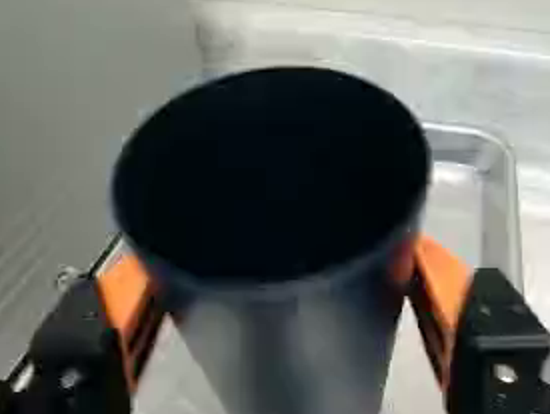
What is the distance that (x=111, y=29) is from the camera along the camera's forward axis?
0.818 ft

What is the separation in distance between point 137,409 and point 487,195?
25.2 centimetres

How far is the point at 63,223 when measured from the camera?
25.8 cm

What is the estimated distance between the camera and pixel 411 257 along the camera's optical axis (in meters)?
0.130

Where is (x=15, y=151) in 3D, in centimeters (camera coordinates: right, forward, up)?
(-11.7, 21.6, 2.6)

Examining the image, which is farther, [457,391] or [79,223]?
[79,223]

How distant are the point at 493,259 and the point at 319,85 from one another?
192 millimetres

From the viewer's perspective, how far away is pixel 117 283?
0.155 meters

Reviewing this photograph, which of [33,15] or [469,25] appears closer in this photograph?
[33,15]

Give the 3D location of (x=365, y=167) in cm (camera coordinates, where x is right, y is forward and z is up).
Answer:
(3.0, 15.8, 1.4)

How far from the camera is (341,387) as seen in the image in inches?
5.76

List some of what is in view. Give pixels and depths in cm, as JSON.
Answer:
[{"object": "dark cup", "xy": [307, 367], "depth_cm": 13.0}]

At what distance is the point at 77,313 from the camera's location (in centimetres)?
13.0

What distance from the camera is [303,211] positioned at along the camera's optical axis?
18.5cm

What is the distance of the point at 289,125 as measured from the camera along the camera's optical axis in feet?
0.532

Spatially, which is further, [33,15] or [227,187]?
[33,15]

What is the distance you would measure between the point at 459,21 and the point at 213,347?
292 mm

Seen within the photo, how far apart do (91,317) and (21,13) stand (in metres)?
0.143
